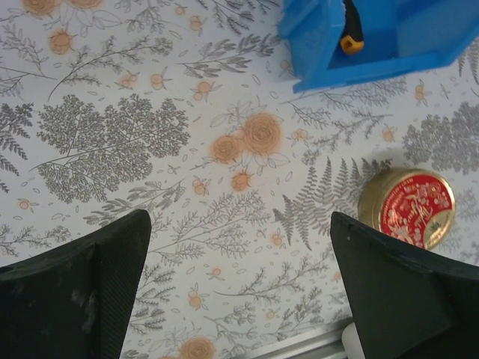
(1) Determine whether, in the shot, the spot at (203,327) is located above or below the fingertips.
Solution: below
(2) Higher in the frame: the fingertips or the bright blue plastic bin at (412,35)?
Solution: the bright blue plastic bin at (412,35)
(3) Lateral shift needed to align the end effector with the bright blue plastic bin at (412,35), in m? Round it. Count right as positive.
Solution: 0.18
